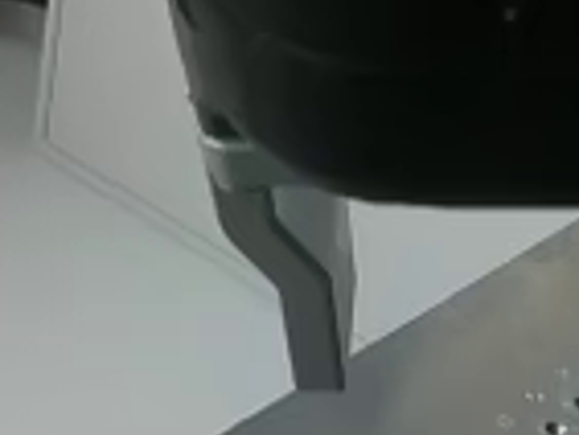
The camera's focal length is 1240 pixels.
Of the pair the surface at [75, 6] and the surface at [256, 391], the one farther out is the surface at [75, 6].
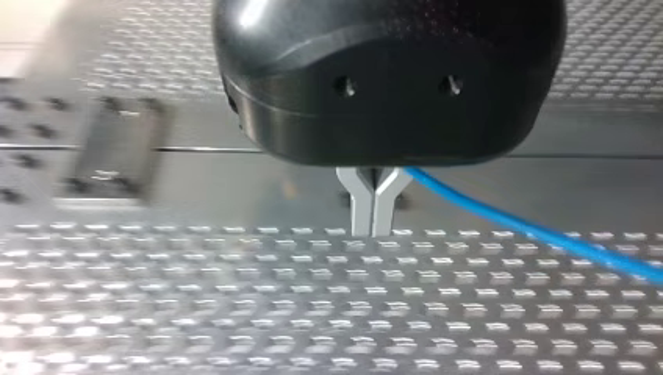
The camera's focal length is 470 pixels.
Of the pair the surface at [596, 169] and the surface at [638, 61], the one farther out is the surface at [638, 61].
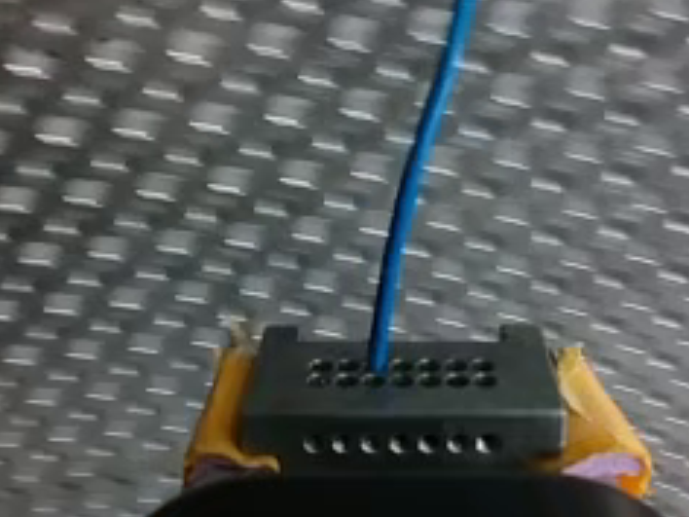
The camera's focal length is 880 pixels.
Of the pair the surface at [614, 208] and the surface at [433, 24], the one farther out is the surface at [614, 208].
